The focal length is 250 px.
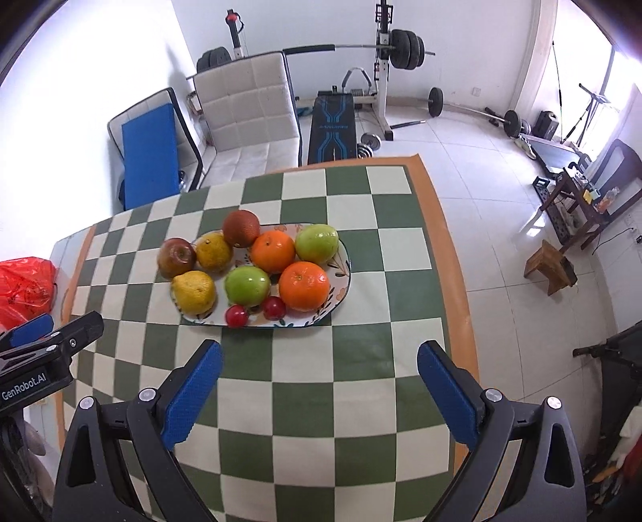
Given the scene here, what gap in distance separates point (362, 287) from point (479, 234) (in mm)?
1205

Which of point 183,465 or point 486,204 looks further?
point 486,204

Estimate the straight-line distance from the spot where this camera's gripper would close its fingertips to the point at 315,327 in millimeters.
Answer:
197

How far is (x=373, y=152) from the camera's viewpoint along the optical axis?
4.902ft

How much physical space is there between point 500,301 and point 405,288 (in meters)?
1.042

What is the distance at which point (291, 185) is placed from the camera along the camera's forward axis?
0.435m

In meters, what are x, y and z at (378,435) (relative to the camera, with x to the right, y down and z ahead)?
(0.075, 0.203, 0.254)

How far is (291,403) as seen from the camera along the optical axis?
28.2 centimetres

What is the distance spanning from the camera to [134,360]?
317 millimetres

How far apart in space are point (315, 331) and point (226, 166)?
0.904 m

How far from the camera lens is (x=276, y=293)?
34.0 cm

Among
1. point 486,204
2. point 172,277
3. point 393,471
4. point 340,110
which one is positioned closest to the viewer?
point 393,471

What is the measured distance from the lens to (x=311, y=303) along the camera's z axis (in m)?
0.295

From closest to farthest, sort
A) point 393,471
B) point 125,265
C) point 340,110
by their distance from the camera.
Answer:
point 393,471
point 125,265
point 340,110

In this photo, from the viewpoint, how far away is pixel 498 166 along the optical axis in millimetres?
1404

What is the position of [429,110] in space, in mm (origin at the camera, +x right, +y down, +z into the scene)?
(991, -1459, 1708)

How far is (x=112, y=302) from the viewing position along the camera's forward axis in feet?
1.212

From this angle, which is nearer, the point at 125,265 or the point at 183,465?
the point at 183,465

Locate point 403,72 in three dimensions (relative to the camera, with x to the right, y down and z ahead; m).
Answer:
(0.719, -1.704, 1.492)

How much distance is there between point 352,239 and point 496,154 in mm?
1999

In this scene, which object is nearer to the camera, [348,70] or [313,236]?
[313,236]

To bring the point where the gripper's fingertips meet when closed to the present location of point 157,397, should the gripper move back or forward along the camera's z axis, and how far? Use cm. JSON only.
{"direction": "back", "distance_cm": 6.4}

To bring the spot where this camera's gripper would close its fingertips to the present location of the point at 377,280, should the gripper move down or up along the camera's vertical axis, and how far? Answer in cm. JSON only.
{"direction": "up", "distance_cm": 2.6}

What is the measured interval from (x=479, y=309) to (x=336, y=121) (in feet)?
4.548

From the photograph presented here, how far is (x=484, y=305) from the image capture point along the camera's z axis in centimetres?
100.0

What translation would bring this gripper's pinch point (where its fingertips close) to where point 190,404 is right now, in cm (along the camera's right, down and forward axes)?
(-5.0, 1.4, -5.3)

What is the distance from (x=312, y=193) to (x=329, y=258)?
0.157 metres
